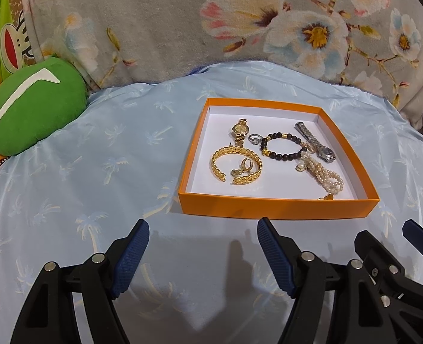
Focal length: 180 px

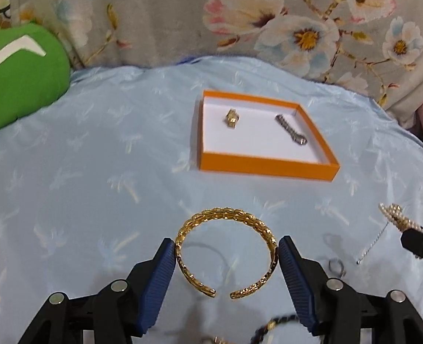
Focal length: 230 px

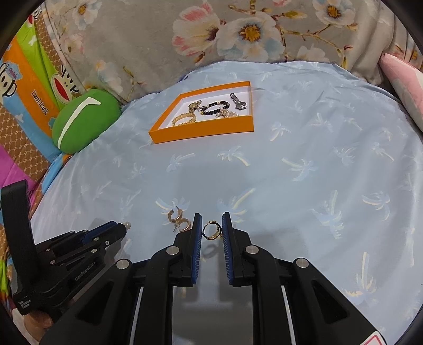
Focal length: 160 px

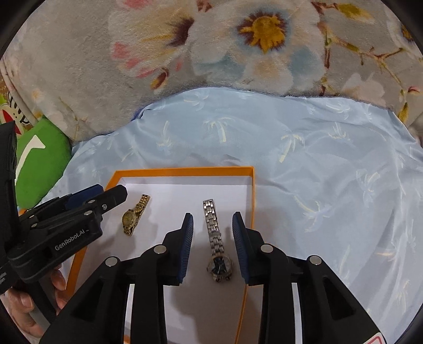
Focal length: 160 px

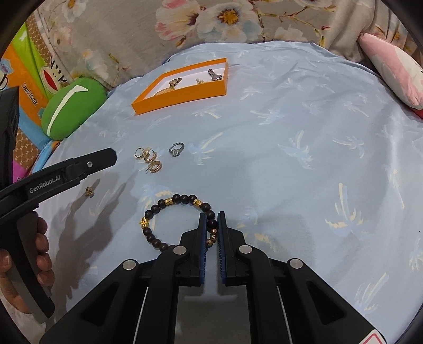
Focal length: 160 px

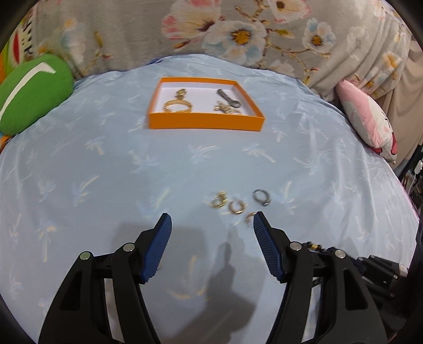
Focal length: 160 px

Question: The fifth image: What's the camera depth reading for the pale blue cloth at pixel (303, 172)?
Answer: 13.6 cm

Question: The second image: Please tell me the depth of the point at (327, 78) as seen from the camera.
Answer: 55.6 cm

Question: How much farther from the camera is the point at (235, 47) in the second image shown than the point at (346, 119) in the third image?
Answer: 27.0 cm

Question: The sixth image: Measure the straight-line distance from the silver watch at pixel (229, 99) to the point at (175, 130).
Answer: 18.3 cm

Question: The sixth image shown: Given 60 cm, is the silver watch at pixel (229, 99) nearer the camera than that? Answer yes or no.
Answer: yes

